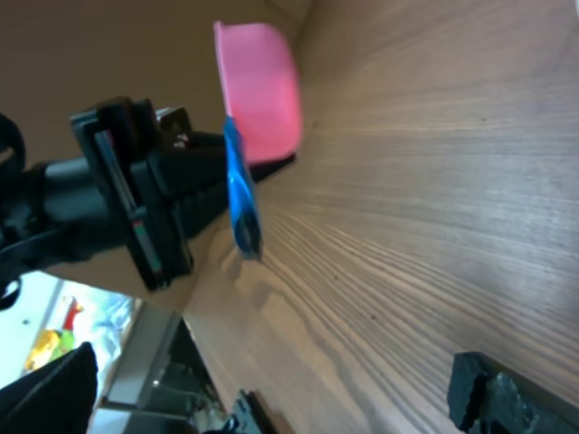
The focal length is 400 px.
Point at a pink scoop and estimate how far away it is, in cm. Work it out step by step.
Location: (257, 70)
Edge pixels: (249, 23), (272, 160)
Span in pixels = sqrt((272 - 249)**2 + (160 - 23)**2) = 139 px
Actual span ~ 6.8 cm
Depth = focal length * actual span / span in pixels = 400 * 6.8 / 139 = 19.6 cm
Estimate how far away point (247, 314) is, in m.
0.598
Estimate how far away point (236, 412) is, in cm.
48.0
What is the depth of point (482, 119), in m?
0.344
